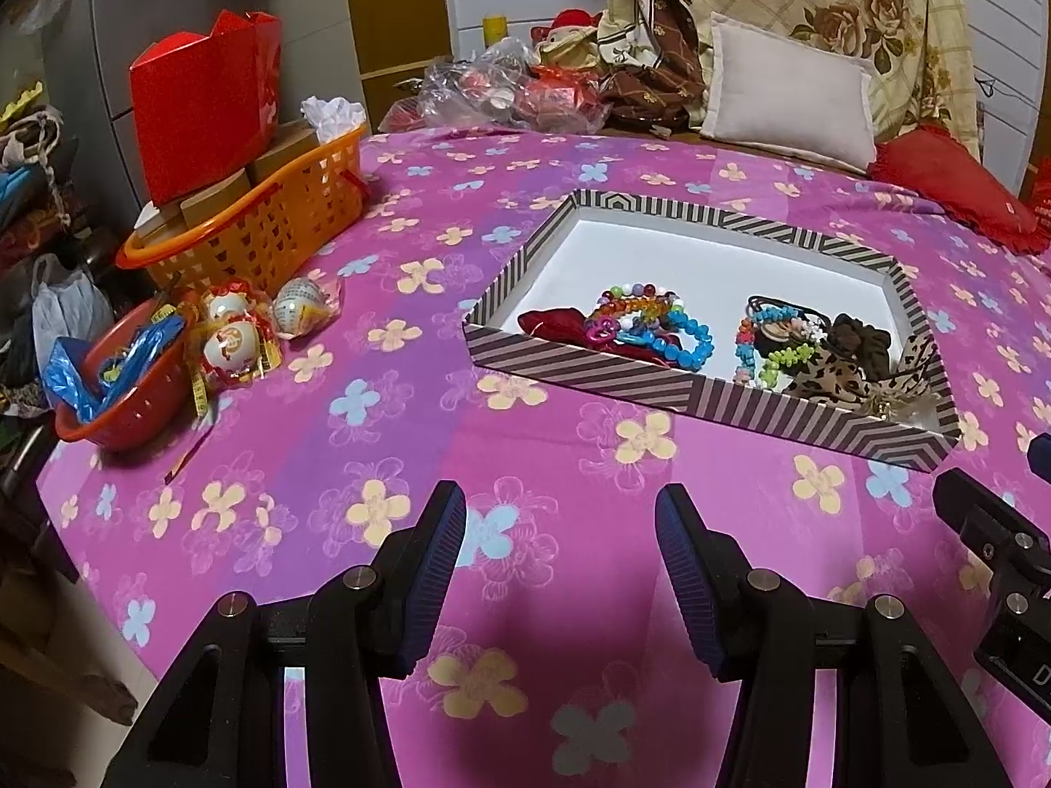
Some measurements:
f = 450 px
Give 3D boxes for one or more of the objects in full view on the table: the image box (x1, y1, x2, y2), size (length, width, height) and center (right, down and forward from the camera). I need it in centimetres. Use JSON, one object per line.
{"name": "striped cardboard box", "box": [464, 190, 960, 472], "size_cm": [31.5, 9.3, 3.1], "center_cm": [12.5, -1.9, 26.0]}

